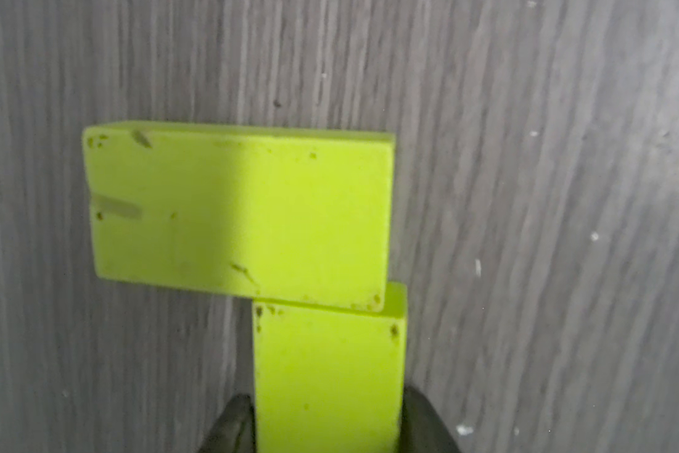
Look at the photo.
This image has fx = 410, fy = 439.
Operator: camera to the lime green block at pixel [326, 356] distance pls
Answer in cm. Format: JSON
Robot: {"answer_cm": 7.9}
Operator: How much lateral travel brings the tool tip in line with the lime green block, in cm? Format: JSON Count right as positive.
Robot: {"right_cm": 0.1}
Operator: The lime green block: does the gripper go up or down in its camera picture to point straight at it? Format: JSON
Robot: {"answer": "up"}
